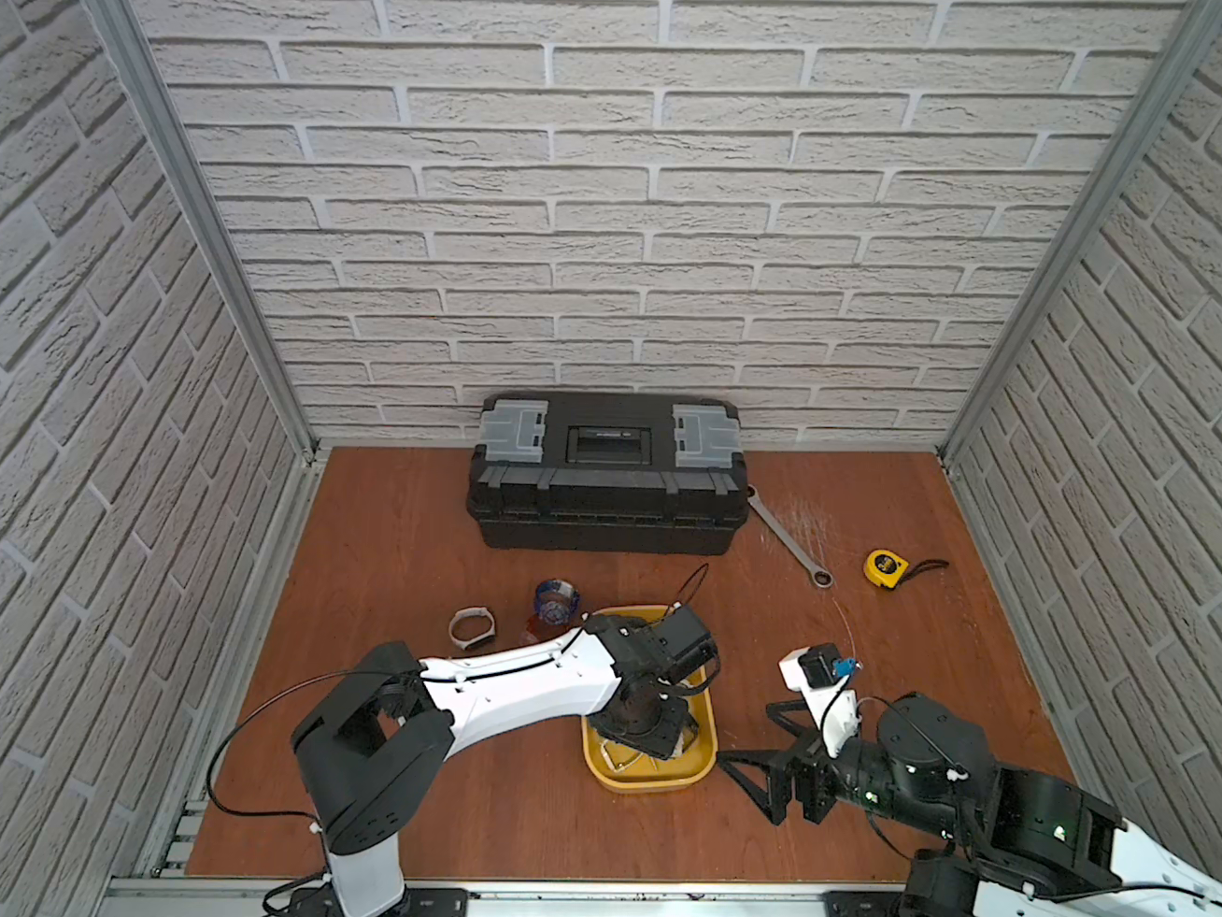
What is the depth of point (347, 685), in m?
0.49
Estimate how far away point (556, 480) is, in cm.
95.4
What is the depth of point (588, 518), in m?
0.99
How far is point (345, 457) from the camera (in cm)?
122.4
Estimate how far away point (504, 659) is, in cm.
54.0
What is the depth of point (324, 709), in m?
0.49
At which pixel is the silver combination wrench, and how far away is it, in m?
(821, 578), 1.054 m
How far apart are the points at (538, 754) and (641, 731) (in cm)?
20.9
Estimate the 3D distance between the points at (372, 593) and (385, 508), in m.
0.17
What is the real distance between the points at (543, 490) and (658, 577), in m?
0.24
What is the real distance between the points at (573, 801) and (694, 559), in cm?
40.8
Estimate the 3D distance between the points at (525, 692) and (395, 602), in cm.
54.6
